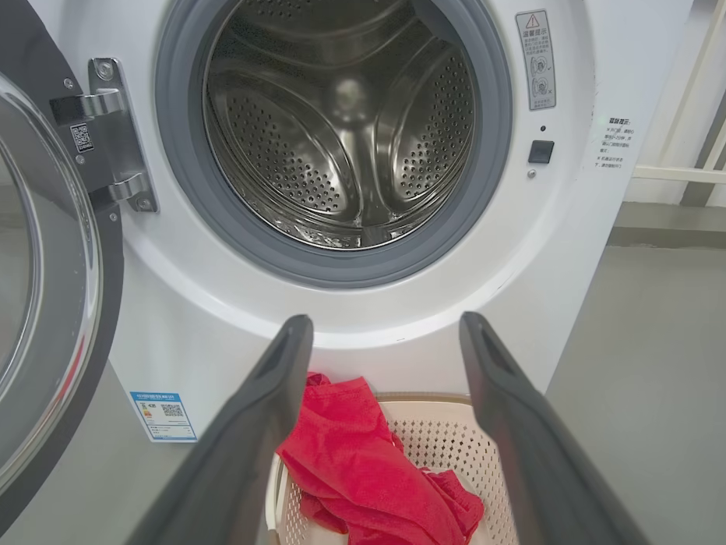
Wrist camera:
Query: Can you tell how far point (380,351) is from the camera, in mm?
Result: 474 mm.
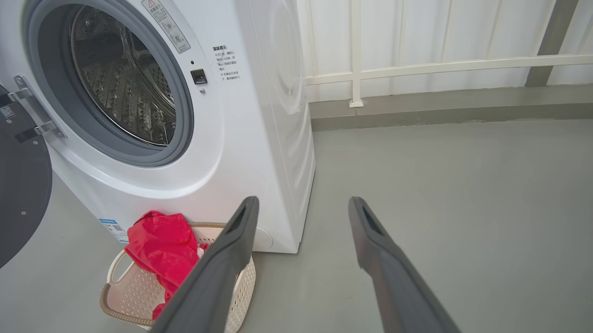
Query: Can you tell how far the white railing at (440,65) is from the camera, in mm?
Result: 1050 mm.
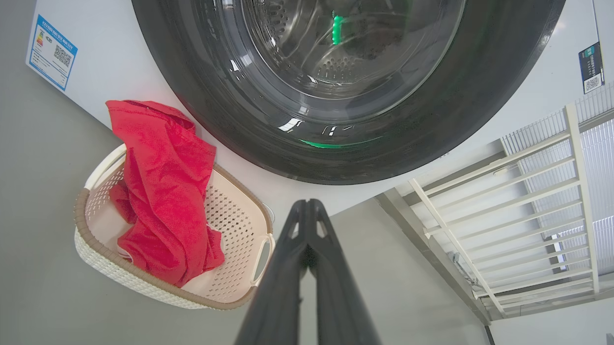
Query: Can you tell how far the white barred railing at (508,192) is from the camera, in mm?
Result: 1292 mm.
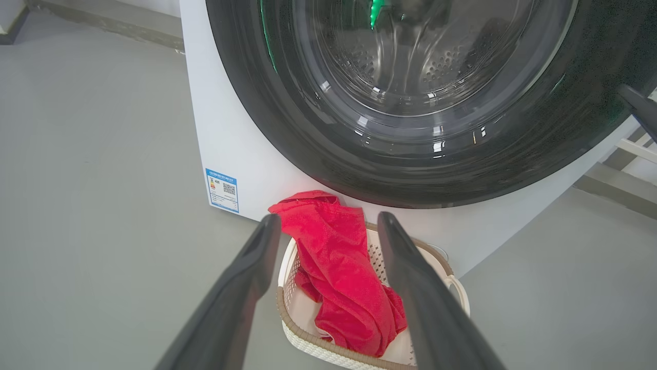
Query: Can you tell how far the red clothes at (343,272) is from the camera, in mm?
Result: 407 mm.
